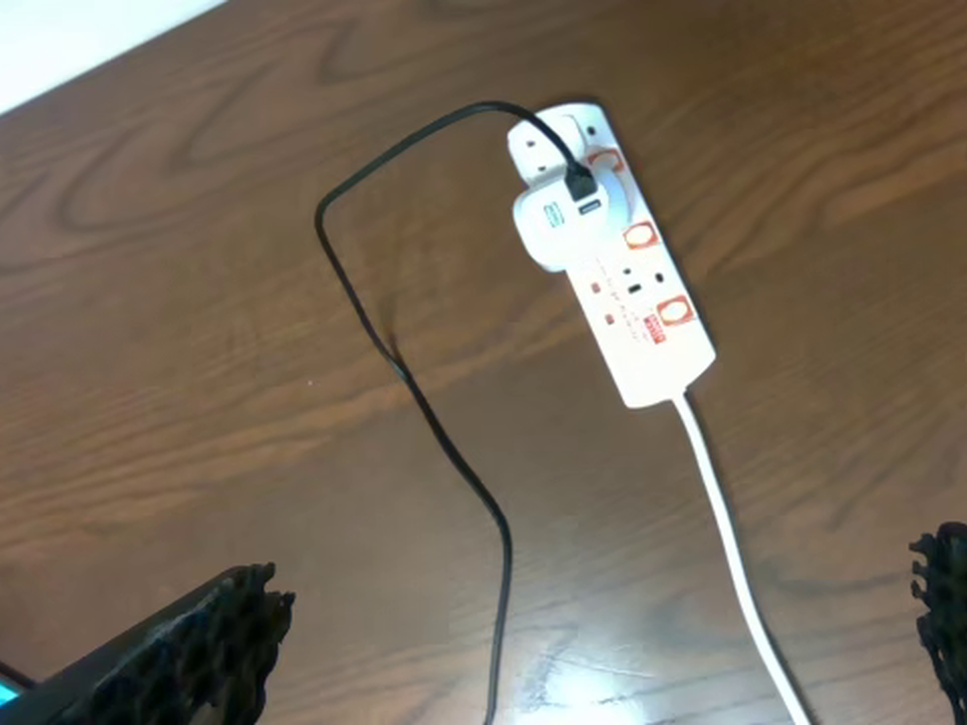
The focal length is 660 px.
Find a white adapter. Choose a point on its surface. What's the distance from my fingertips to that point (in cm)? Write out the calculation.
Where the fingertips would meet: at (570, 600), depth ≈ 9.5 cm
White adapter: at (593, 238), depth ≈ 39.3 cm
Forward = object depth - fingertip depth = 39.3 - 9.5 = 29.8 cm
Right of the fingertips ≈ 1.3 cm
Down from the fingertips ≈ -10.7 cm
Straight-line distance = √(forward² + right² + down²) = √(29.8² + 1.3² + (-10.7)²) = 31.7 cm
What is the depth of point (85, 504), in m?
0.482
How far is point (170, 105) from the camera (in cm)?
50.0
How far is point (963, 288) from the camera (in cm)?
41.3
